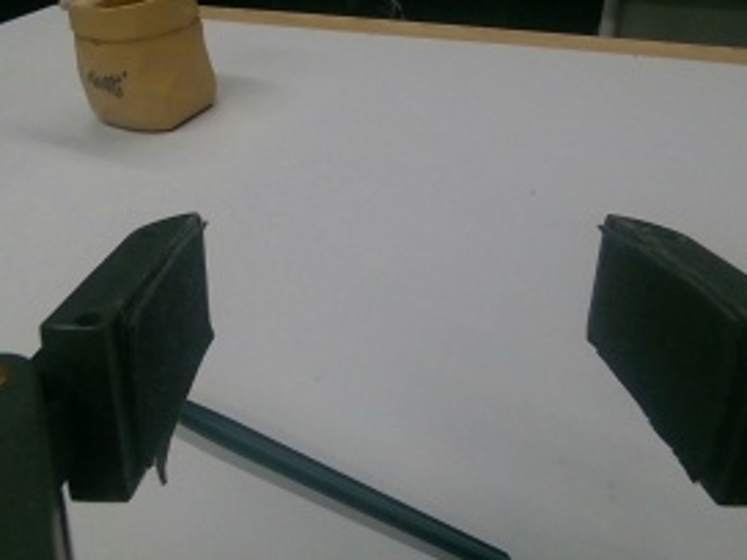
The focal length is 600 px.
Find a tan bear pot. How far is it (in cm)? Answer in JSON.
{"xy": [144, 64], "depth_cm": 34.1}
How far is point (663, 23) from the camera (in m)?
1.509
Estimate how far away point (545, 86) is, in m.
0.368
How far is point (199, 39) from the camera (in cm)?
36.2
